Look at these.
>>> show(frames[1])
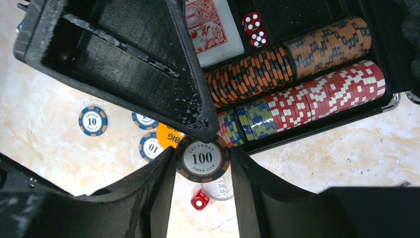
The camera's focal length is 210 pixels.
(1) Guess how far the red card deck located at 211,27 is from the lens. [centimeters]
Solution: around 21.9 centimeters
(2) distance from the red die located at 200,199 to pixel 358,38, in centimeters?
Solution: around 23.0 centimeters
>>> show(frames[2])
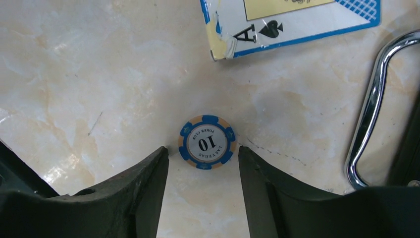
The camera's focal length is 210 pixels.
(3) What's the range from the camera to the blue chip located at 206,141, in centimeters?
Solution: around 15.0 centimeters
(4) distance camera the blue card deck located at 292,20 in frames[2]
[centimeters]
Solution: around 11.2 centimeters
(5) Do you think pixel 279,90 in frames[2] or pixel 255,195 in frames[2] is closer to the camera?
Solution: pixel 255,195 in frames[2]
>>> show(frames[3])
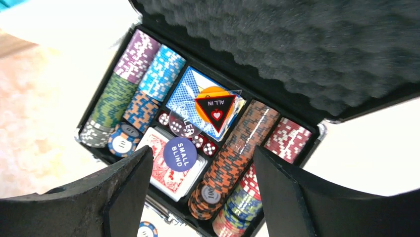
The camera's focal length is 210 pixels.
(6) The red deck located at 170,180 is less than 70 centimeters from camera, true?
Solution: yes
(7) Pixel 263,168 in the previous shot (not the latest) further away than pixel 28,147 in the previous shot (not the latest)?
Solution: no
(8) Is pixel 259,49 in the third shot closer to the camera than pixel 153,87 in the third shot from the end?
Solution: no
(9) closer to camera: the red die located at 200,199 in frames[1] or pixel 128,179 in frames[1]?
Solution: pixel 128,179 in frames[1]
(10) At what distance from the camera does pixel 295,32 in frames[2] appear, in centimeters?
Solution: around 11.3 centimeters
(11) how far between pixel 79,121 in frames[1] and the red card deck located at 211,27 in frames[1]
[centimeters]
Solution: around 20.8 centimeters
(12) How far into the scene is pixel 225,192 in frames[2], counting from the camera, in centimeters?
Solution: around 16.2 centimeters
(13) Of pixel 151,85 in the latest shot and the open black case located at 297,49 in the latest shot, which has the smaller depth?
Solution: the open black case located at 297,49 in the latest shot
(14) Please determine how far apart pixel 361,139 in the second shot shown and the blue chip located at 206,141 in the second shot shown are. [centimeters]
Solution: around 10.8 centimeters
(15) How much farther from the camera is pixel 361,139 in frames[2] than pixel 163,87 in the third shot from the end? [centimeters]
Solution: 4.8 centimeters
